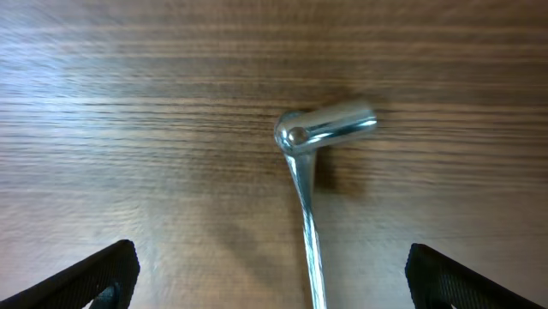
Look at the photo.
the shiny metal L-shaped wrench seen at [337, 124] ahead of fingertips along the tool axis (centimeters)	2.6
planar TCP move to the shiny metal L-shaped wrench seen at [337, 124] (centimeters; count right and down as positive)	[2.4, -3.8]
